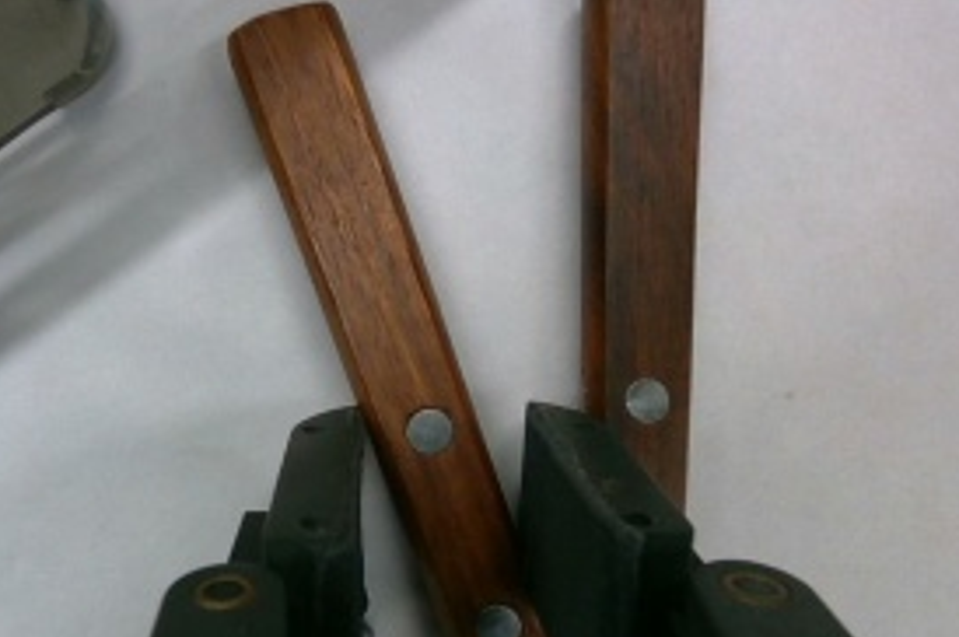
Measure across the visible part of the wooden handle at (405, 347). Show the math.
Actual size ≈ 1.2 cm
Opposite edges: (348, 369), (446, 333)
Apparent size = √((446 − 348)² + (369 − 333)²) = 104 px
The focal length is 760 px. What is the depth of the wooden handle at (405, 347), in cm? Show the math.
Depth = focal length × actual size / apparent size = 760 × 1.2 / 104 = 8.8 cm
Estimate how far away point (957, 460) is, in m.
0.112
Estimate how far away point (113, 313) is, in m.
0.111
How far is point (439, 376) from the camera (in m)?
0.090
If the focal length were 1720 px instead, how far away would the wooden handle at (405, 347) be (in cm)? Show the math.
Depth = focal length × actual size / apparent size = 1720 × 1.2 / 104 = 19.8 cm
